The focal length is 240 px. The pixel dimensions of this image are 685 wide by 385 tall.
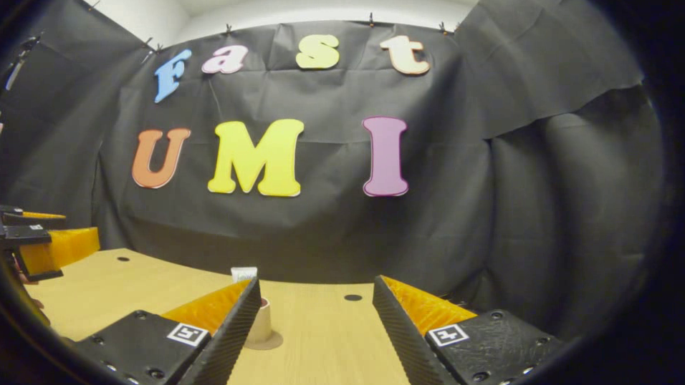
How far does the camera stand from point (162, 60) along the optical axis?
88.5 centimetres

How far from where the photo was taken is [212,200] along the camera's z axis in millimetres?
745

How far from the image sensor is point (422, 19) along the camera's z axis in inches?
39.64

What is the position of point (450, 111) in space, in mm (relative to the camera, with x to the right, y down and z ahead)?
(442, -358, 799)

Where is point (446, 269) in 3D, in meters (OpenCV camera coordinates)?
(0.374, 0.315, 0.724)

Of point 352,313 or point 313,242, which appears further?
point 313,242

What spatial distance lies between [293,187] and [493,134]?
788 millimetres

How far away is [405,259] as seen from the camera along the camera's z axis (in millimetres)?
754

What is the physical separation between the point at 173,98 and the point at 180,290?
3.276ft

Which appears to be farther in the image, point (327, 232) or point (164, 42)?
point (164, 42)

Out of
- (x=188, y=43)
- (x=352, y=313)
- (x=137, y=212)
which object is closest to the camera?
(x=352, y=313)

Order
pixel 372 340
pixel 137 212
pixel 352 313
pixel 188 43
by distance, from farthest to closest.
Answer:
pixel 188 43 → pixel 137 212 → pixel 352 313 → pixel 372 340

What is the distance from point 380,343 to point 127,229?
1111mm

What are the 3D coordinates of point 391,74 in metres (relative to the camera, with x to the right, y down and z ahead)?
(0.222, -0.560, 0.844)

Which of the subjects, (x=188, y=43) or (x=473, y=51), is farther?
(x=188, y=43)

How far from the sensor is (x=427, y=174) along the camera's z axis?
0.77 metres

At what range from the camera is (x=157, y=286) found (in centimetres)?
48.0

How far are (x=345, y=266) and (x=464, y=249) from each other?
42.9 centimetres

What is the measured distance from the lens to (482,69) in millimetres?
737

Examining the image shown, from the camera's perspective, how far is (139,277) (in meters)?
0.49

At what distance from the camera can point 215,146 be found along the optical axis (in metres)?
0.79

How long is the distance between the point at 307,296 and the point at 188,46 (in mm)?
1653

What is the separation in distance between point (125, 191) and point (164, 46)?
1.32m
